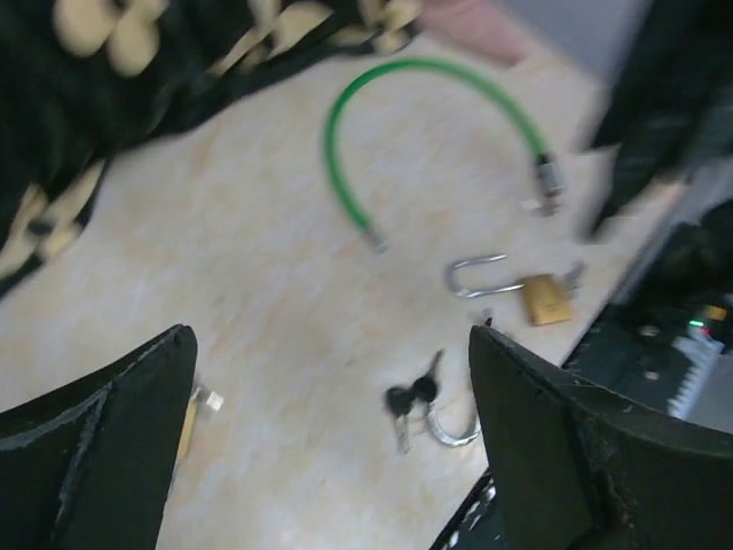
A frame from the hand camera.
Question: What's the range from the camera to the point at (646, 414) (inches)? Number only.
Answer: 3.4

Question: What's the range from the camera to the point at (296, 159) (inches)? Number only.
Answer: 22.7

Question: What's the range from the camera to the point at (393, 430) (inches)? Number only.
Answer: 18.9

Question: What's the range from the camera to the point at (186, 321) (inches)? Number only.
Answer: 18.5

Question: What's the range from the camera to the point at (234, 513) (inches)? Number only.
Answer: 16.5

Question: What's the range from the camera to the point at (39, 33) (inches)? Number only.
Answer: 14.2

